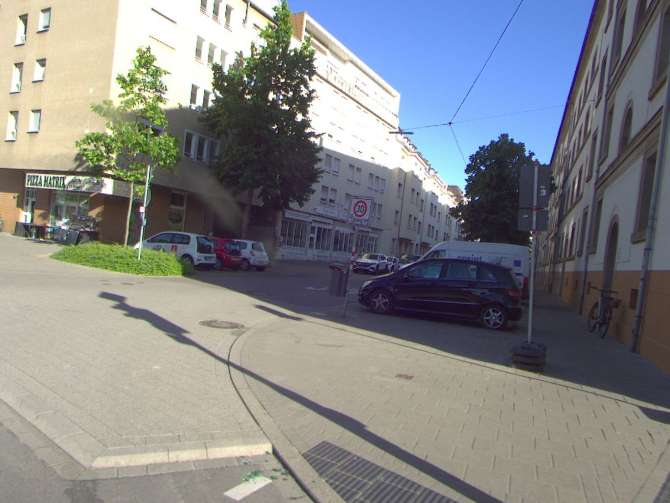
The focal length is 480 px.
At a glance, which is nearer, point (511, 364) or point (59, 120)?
point (511, 364)

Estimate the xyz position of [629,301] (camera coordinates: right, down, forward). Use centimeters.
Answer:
(663, 108, 1106)

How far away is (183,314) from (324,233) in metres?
38.1

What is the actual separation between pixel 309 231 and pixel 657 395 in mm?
37600

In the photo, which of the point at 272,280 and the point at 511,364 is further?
the point at 272,280

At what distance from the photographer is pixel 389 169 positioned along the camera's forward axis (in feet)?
182

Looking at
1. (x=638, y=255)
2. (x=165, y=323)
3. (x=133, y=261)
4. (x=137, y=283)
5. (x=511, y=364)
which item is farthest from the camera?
(x=133, y=261)

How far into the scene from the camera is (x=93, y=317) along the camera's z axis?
7.74 metres

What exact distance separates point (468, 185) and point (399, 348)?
36.9 meters

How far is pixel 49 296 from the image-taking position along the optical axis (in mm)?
9255

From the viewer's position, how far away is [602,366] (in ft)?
25.7

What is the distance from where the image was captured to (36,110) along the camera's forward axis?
2685 cm

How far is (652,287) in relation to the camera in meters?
9.37

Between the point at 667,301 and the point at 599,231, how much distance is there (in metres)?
10.4

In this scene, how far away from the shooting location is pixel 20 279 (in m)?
11.4

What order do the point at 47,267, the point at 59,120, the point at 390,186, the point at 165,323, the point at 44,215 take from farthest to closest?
the point at 390,186
the point at 44,215
the point at 59,120
the point at 47,267
the point at 165,323

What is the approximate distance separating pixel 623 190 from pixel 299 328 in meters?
9.94

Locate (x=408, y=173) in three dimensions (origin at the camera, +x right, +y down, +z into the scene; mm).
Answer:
(8750, -9041, 58585)

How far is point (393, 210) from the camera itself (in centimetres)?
5555

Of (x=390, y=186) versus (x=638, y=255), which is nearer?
(x=638, y=255)

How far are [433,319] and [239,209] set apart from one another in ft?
82.2

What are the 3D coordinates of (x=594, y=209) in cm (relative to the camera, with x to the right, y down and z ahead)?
(966, -148, 1830)

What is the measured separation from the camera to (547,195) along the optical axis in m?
7.39
